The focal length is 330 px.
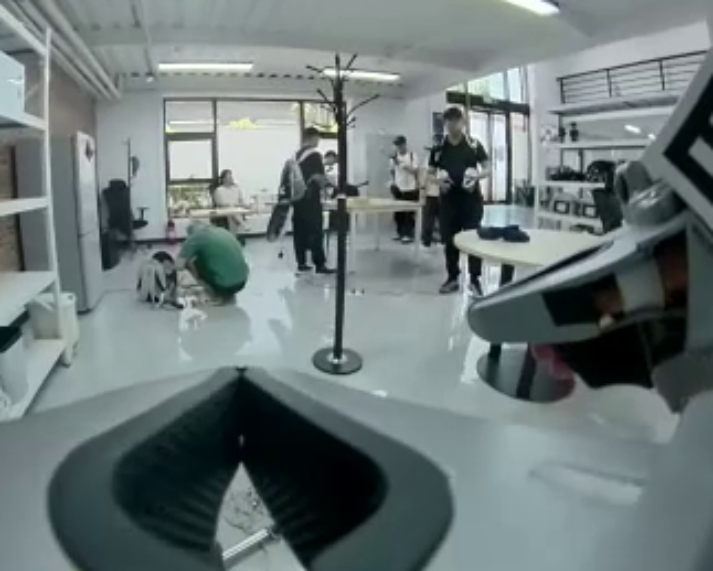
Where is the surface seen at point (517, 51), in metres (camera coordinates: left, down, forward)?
(-2.474, -3.029, 4.045)

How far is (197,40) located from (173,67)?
1.540 ft

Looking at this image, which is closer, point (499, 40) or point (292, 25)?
point (292, 25)

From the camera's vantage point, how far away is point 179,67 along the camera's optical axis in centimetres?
285.3

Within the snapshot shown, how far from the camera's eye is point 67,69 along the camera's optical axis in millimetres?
2143

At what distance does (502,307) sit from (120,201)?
4991 millimetres

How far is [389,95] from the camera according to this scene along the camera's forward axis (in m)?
4.90

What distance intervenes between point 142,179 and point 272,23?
283.5cm

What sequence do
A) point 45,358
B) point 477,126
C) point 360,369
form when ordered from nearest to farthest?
point 45,358 < point 360,369 < point 477,126

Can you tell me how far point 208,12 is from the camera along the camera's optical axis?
7.628ft

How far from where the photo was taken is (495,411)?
163.1cm

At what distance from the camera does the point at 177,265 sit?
2.41 m

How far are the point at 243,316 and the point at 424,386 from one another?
4.570 feet

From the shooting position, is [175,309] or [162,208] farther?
[162,208]

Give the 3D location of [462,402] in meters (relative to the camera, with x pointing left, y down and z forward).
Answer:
(-0.521, 0.564, 1.698)

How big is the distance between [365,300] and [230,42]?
301.5 cm

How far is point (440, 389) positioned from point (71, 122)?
4.38 metres

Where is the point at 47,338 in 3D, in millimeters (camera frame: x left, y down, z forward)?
(1637, 395, 1353)

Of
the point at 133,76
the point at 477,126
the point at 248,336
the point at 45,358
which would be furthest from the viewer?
the point at 477,126

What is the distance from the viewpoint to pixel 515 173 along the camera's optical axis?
5.73 m

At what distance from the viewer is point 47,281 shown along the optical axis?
46.71 inches

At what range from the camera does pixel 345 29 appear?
10.446 ft

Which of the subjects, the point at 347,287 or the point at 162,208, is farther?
the point at 162,208
